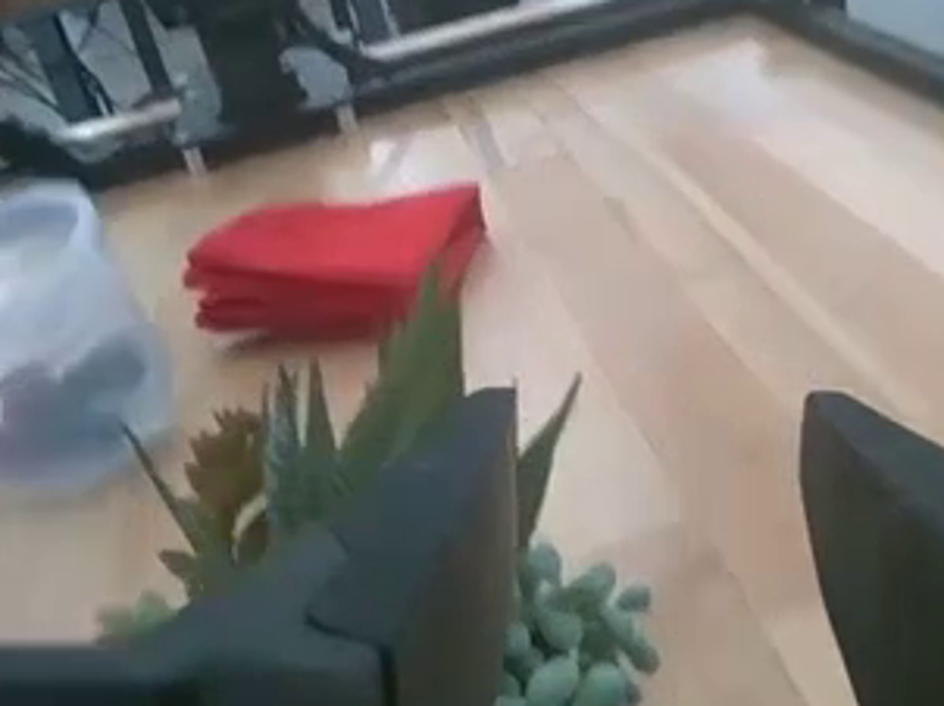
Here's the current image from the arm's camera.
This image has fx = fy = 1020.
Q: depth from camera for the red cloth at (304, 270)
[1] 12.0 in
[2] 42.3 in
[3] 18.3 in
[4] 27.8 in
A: 3
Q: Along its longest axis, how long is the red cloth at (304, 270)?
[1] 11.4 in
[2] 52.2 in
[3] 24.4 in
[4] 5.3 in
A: 4
